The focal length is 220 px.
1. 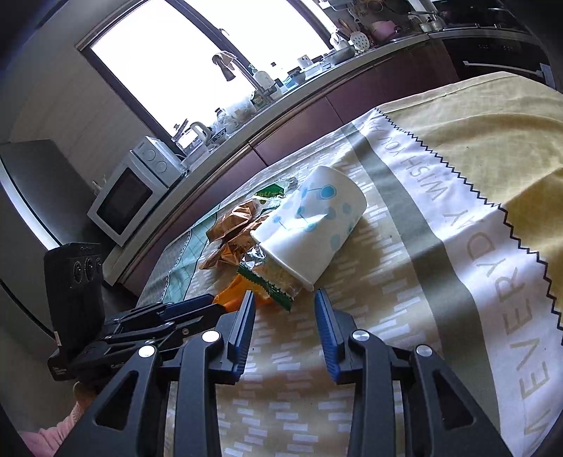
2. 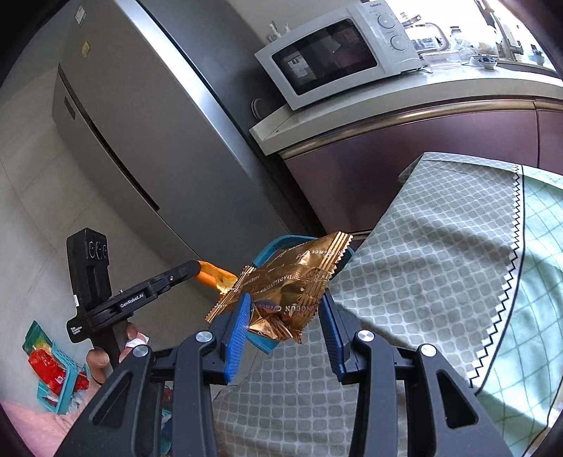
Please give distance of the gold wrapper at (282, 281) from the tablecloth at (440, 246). 6.1 inches
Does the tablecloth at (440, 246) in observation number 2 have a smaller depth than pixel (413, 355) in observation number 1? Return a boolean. False
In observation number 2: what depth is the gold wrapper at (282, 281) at 5.0 inches
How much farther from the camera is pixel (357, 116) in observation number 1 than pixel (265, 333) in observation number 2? 23.6 inches
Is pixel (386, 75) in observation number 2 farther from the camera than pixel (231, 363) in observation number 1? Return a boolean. True
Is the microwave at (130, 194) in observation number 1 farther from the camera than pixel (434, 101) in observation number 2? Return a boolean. True
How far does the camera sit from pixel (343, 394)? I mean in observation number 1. 3.7 inches
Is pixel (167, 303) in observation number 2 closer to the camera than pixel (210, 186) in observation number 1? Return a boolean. False
